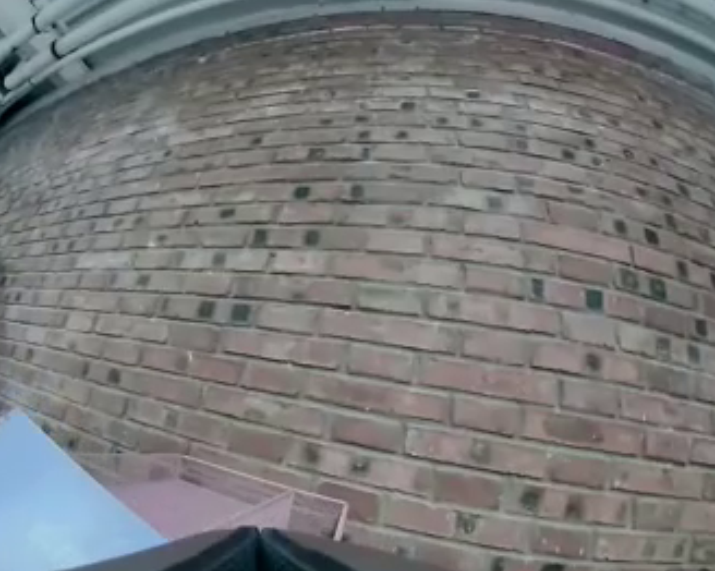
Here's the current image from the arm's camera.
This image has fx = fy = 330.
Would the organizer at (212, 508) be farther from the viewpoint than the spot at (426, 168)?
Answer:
No
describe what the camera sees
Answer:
A weathered brick-patterned surface fills most of the view, with a pink mesh container and a light blue flat item at the lower left, pale pipe-like bars along the top, and dark gripper tips at the bottom edge.
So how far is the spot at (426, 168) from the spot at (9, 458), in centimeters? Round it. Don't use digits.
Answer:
Eighty centimetres
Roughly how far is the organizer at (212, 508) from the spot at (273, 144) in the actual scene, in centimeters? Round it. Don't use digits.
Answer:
Eighty-two centimetres
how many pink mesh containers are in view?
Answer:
There is one pink mesh container.
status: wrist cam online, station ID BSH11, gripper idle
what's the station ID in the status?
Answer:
The station ID is BSH11.
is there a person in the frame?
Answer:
No, nobody in view.
